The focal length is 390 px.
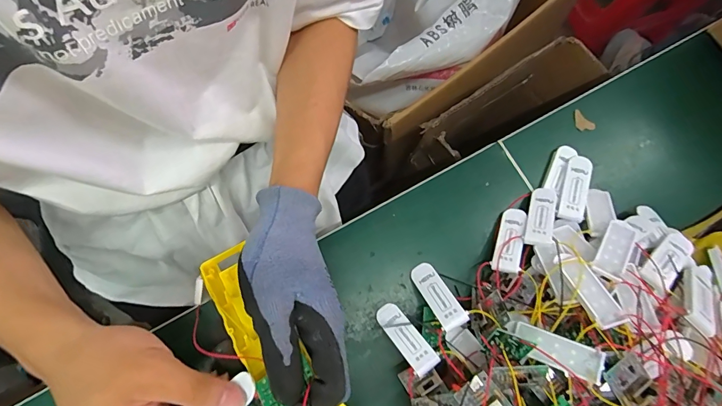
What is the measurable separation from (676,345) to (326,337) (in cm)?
22.7

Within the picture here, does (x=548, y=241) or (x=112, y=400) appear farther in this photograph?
(x=548, y=241)

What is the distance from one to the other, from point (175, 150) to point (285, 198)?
120mm

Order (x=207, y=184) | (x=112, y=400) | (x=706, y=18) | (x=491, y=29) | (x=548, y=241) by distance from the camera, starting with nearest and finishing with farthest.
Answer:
(x=112, y=400) < (x=548, y=241) < (x=207, y=184) < (x=491, y=29) < (x=706, y=18)

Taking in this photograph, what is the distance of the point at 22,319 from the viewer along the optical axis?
0.246m

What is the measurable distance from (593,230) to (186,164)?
0.339 metres

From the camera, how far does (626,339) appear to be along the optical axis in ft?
0.856

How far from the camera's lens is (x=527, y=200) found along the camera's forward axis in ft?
1.125

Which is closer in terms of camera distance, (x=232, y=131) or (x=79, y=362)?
(x=79, y=362)

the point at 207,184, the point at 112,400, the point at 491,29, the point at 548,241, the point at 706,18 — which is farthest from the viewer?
the point at 706,18

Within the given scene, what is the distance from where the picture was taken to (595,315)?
266 mm

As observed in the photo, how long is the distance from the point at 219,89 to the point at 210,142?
0.047 meters

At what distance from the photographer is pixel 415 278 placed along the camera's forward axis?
0.320 m

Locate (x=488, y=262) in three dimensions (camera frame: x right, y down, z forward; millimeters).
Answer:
(103, 47, 320)

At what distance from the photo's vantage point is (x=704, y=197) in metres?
0.358

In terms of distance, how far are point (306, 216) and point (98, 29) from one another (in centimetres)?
17.4

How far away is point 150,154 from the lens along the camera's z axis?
1.037ft

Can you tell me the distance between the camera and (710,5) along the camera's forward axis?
39.97 inches

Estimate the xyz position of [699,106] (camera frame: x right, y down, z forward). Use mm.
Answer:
(324, -93, 381)

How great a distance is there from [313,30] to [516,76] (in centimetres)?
40.9

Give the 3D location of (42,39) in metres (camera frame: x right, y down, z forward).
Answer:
(-0.167, -0.086, 0.193)

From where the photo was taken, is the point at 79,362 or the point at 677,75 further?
the point at 677,75

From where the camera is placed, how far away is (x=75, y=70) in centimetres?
21.9
